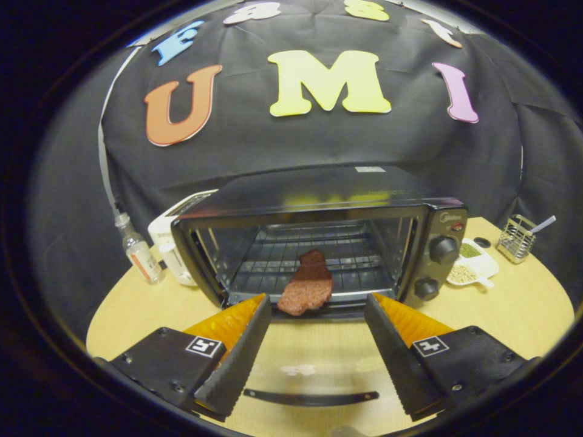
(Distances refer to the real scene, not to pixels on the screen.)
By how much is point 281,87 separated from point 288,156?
0.25 meters

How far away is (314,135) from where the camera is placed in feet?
1.60

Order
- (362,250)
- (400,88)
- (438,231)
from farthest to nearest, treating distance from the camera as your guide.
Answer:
(400,88) > (362,250) > (438,231)

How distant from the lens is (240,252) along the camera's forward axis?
1.039ft

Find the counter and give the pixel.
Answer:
[527,297]

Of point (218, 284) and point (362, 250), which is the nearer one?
point (218, 284)

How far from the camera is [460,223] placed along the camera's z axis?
14.5 centimetres

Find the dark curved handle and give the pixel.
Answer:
(310, 397)

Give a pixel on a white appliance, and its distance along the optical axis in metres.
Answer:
[168, 242], 0.284 metres

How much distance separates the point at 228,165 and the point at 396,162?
0.49 meters

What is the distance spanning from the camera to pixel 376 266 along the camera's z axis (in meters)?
0.28

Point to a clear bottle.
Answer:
[137, 249]

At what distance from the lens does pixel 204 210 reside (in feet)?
0.68

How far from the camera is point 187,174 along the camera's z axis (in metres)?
0.53

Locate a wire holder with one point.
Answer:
(516,237)

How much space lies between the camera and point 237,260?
0.989 ft

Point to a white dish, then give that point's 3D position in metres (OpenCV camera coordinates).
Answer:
(475, 264), at (0.361, 0.106, 0.245)

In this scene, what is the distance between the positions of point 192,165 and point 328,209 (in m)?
0.53

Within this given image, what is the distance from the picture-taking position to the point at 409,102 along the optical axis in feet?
1.34

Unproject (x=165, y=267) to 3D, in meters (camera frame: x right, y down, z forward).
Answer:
(-0.339, 0.142, 0.420)

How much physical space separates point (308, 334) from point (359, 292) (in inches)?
3.99

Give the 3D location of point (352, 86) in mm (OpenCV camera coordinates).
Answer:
(157, -446, 420)

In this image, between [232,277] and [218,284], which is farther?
[232,277]
